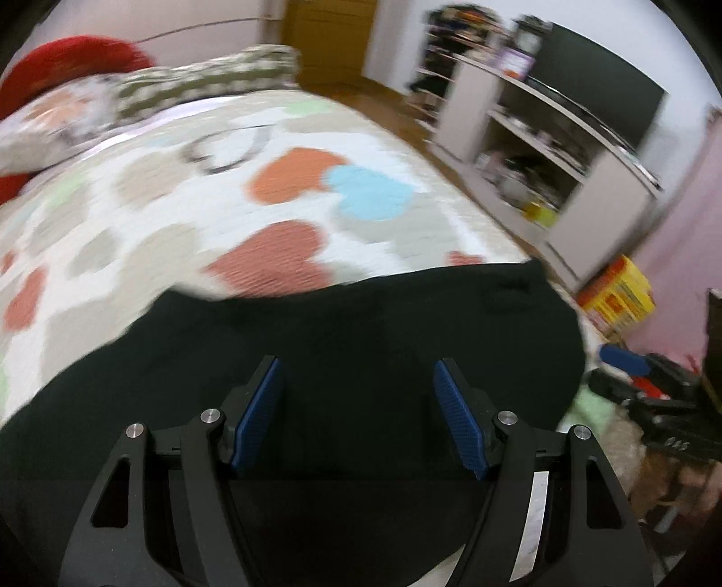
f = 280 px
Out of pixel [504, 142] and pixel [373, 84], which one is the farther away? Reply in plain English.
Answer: pixel [373, 84]
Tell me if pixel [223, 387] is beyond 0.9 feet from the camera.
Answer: No
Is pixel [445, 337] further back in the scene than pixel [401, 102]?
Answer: No
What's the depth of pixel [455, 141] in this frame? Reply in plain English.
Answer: 4.4 feet or so.
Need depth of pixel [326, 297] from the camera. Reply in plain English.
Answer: That's 0.6 feet.
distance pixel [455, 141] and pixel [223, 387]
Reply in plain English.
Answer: Straight line: 5.4 feet.
